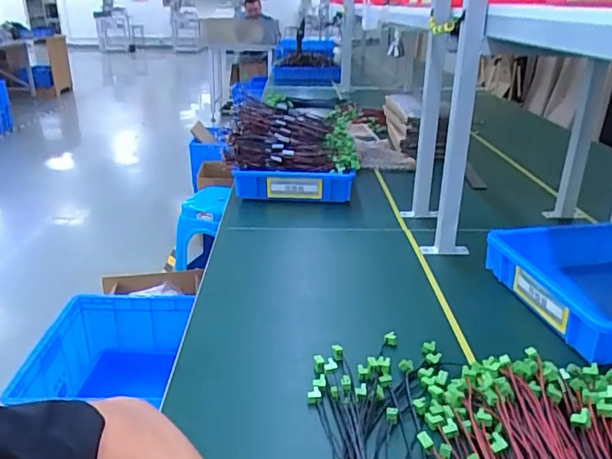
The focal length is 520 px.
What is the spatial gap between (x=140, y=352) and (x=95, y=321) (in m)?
0.134

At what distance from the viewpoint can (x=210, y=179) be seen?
7.042 feet

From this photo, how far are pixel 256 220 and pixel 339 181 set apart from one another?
22.2cm

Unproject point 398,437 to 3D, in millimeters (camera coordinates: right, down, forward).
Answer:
(102, 230, 579)

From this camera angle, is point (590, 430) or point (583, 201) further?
point (583, 201)

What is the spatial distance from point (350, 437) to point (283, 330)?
319 mm

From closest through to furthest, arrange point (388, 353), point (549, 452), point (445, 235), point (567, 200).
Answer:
point (549, 452)
point (388, 353)
point (445, 235)
point (567, 200)

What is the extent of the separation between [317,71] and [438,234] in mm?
1818

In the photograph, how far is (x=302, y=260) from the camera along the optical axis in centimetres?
101.4

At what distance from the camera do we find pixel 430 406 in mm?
605

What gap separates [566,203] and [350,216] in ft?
1.677

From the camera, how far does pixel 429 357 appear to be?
27.20 inches

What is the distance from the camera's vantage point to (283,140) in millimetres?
1226

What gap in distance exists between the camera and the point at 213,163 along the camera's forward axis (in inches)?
88.88

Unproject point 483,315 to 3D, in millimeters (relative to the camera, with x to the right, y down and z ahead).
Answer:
(318, 154, 940)

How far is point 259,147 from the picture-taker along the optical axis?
1.203 meters

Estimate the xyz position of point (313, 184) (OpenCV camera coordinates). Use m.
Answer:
(0.017, -0.100, 1.168)

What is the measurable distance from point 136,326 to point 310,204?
0.524 metres

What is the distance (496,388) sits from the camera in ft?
1.907

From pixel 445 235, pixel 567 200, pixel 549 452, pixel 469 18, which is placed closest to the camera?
pixel 549 452

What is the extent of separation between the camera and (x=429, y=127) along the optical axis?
1.250 m

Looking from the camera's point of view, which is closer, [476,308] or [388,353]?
[388,353]
